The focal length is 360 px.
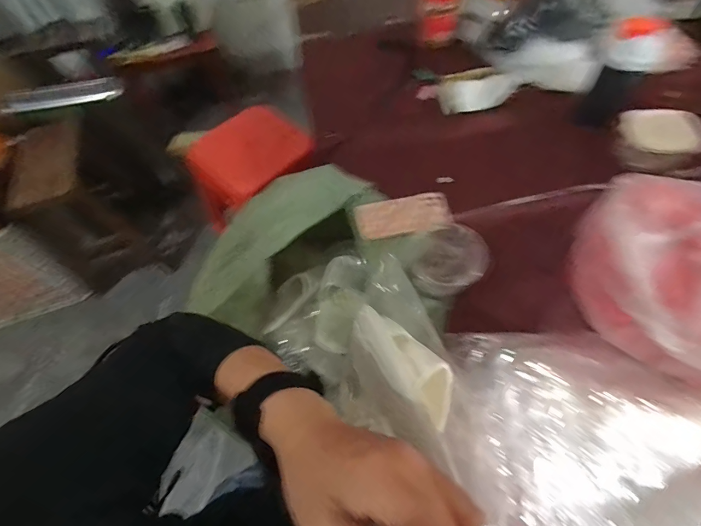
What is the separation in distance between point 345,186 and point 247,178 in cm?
72.3

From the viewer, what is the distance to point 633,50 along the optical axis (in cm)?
62.9

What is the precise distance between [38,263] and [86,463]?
993 millimetres

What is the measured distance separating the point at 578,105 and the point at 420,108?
1.046 feet

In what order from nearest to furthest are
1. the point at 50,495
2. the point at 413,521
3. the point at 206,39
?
1. the point at 413,521
2. the point at 50,495
3. the point at 206,39

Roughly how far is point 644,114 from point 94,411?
0.97 metres

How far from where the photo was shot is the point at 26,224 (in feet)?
3.37

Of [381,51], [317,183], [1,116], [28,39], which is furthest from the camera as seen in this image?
[28,39]

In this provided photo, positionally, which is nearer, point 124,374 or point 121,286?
point 124,374

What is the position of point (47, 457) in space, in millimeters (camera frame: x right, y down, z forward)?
(-303, 195, 362)

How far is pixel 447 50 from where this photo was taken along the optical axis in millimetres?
912

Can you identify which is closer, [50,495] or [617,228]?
[50,495]

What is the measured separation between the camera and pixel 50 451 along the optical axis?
364 millimetres

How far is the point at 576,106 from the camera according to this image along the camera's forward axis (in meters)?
0.74

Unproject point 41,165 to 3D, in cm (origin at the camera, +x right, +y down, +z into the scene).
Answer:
(-97.8, -30.9, 114.5)

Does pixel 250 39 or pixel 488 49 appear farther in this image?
pixel 250 39

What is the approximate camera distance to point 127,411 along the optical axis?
0.41 meters

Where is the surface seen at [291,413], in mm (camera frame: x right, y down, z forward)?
(-39, 100, 241)

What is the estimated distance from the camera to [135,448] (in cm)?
42.3

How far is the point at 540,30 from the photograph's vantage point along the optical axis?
2.773 feet

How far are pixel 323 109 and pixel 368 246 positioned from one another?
0.45m

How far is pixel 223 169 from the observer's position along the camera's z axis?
1.26 m

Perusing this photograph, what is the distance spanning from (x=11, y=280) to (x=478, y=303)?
51.43 inches
